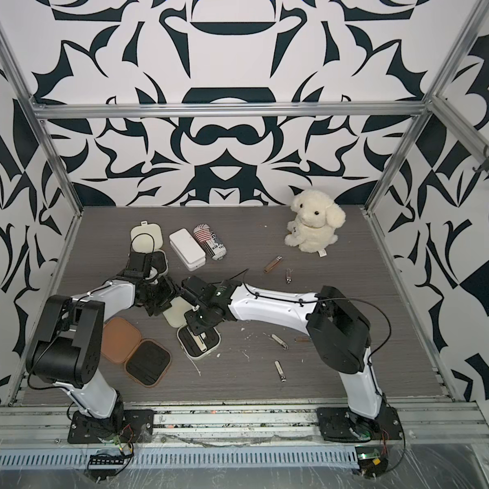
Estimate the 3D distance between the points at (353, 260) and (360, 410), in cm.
56.6
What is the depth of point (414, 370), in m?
0.847
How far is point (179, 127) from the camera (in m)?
1.015
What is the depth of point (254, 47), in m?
0.820
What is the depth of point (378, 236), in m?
1.205
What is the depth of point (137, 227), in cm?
111.8
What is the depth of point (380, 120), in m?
1.004
